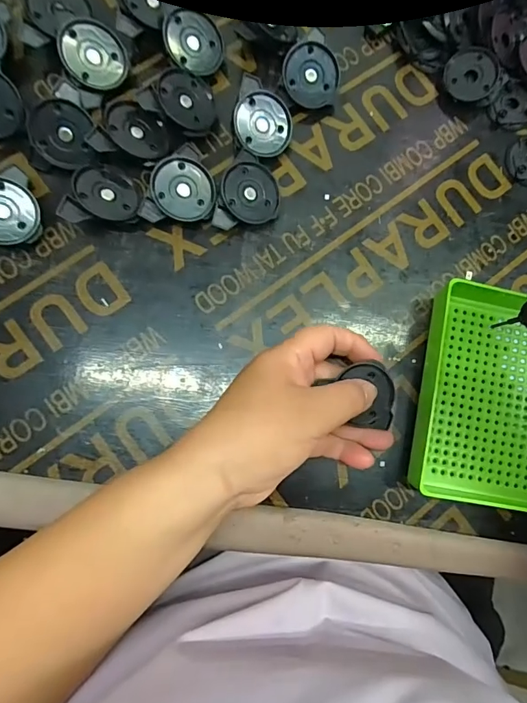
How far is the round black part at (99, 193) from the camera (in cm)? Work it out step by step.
Edges: (61, 200), (143, 200)
Actual span ≈ 5.6 cm
Span in pixels = 143 - 61 = 82 px
Focal length ≈ 430 px
Depth = focal length · actual span / span in pixels = 430 · 5.6 / 82 = 29.4 cm
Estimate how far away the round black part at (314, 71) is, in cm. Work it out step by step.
Edges: (310, 40), (310, 110)
Actual span ≈ 5.3 cm
Span in pixels = 110 - 40 = 70 px
Depth = focal length · actual span / span in pixels = 430 · 5.3 / 70 = 32.6 cm
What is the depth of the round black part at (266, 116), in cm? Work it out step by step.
Edges: (256, 77), (256, 157)
Actual span ≈ 5.8 cm
Span in pixels = 157 - 77 = 80 px
Depth = focal length · actual span / span in pixels = 430 · 5.8 / 80 = 31.2 cm
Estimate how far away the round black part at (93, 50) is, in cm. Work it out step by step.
Edges: (58, 54), (127, 54)
Actual span ≈ 4.9 cm
Span in pixels = 127 - 58 = 69 px
Depth = focal length · actual span / span in pixels = 430 · 4.9 / 69 = 30.5 cm
